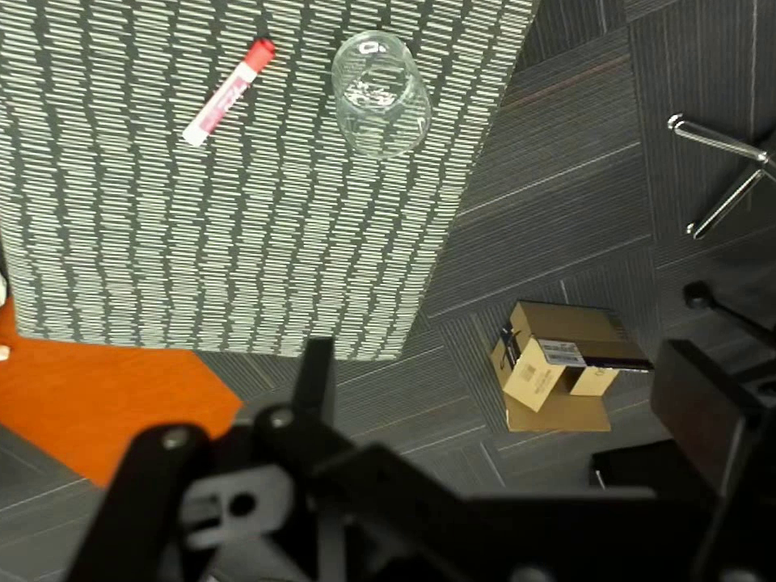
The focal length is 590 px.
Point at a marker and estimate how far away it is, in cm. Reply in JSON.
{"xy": [227, 96], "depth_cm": 53.6}
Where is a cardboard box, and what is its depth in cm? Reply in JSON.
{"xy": [538, 375], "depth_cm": 153.8}
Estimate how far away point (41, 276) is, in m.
0.650
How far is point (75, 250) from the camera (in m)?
0.633
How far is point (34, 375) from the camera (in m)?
1.537
